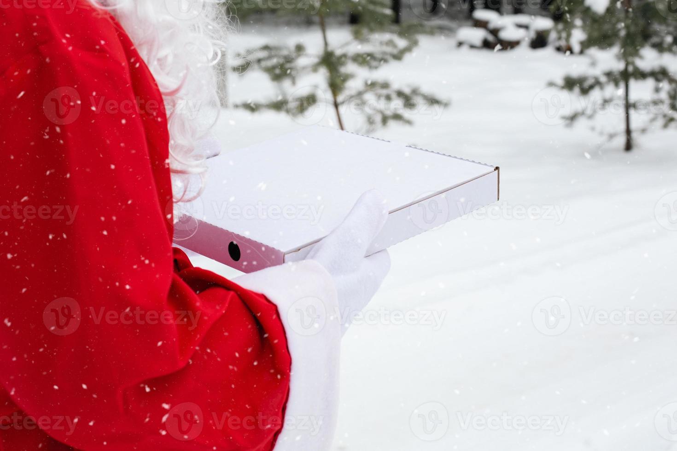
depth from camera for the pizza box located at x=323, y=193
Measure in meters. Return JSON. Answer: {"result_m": 1.31}
